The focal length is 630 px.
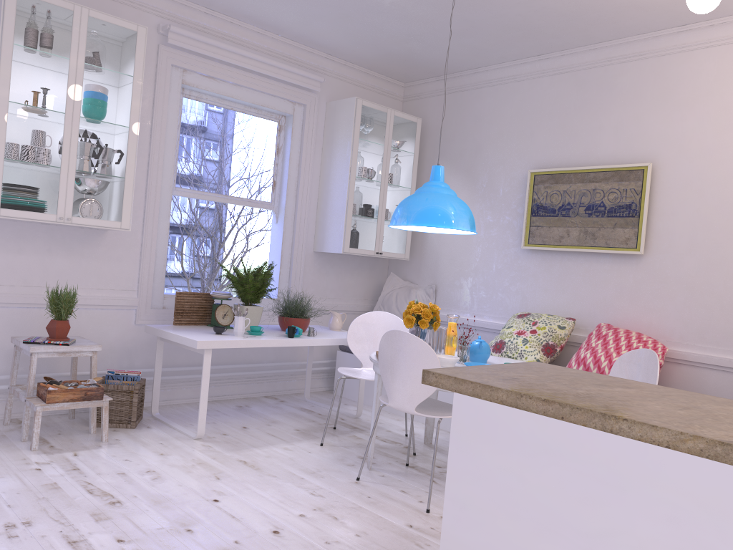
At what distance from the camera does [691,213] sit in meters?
4.19

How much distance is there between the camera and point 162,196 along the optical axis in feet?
15.3

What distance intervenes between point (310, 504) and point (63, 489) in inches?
44.8

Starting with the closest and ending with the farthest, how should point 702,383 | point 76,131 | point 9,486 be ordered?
1. point 9,486
2. point 76,131
3. point 702,383

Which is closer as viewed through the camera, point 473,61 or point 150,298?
point 150,298

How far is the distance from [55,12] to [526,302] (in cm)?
380

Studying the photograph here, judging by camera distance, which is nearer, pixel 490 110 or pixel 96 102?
pixel 96 102

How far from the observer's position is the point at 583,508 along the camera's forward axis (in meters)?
1.58

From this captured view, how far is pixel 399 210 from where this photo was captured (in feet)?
12.8

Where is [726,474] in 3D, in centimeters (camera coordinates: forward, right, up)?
(135, 77, -42)

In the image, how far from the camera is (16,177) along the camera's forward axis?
3.60 meters

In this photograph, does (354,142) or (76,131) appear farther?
(354,142)

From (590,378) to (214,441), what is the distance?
252 centimetres

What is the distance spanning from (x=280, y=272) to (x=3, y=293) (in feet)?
6.97

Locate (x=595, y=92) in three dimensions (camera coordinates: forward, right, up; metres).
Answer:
(4.74, 1.71, 1.36)

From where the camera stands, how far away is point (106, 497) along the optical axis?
288 centimetres

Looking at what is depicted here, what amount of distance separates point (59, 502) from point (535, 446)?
2.17 m

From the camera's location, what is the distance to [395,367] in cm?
321

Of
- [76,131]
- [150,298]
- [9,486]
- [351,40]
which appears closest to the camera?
[9,486]

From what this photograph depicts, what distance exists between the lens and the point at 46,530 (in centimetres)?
250

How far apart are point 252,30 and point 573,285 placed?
10.4 ft

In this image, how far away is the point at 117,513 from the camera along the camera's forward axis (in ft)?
8.90

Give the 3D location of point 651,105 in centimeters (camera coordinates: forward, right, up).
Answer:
(443, 199, 118)
